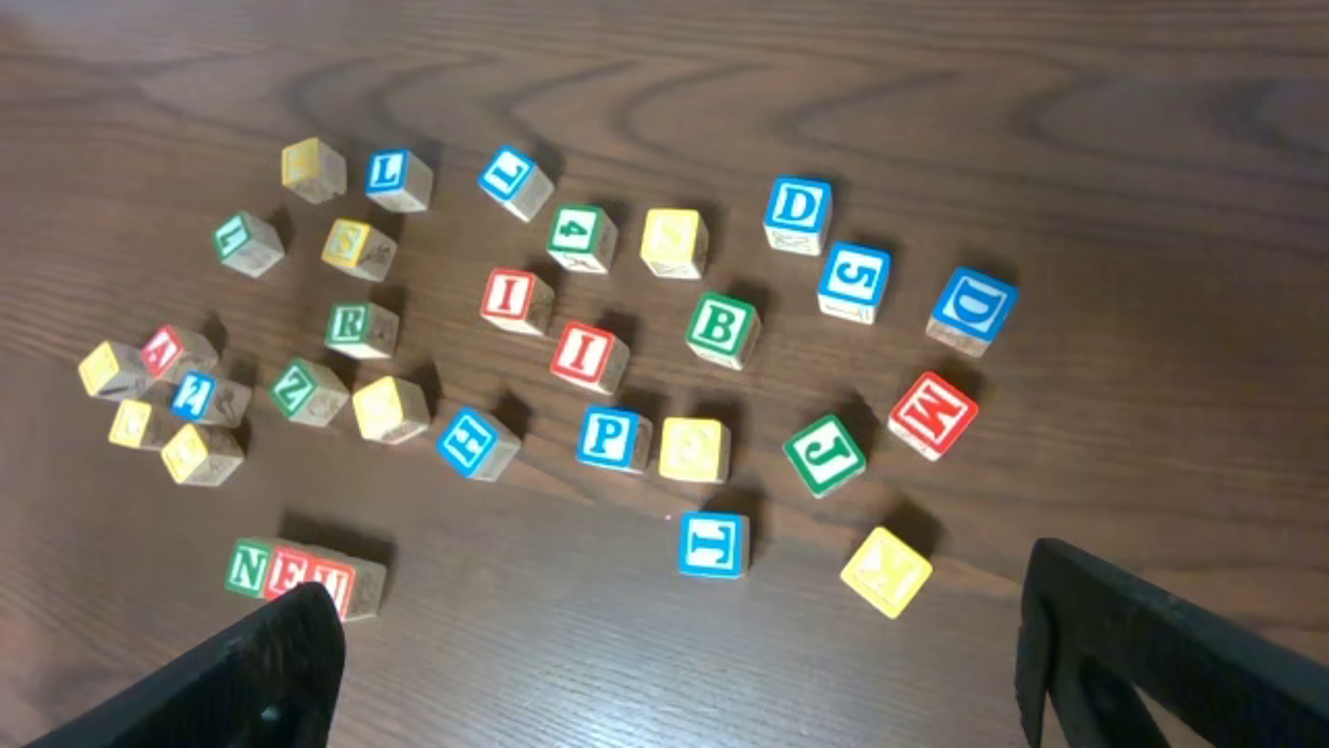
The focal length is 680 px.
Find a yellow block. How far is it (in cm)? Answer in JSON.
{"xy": [887, 572], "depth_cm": 30.6}
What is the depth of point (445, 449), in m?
0.385
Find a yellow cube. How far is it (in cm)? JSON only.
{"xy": [694, 437], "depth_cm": 34.6}
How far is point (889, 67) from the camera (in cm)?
39.6
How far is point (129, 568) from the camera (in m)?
0.468
